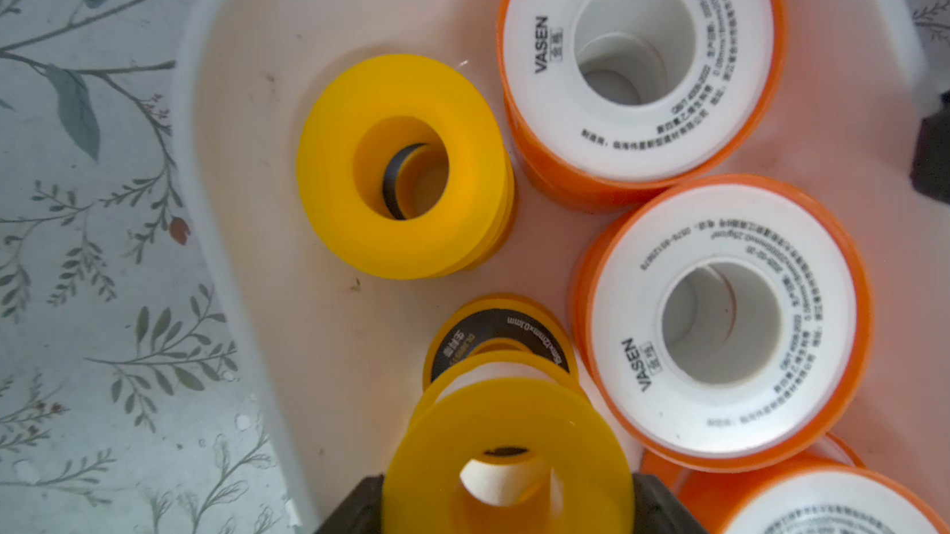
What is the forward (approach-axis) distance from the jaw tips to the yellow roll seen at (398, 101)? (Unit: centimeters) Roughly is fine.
About 6 cm along the axis.
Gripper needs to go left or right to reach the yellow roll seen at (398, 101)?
That's left.
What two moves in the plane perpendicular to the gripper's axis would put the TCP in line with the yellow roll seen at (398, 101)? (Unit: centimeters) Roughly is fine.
It's 3 cm left and 8 cm up in the gripper's frame.
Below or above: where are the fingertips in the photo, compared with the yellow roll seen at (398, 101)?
In the photo, the fingertips are below the yellow roll seen at (398, 101).
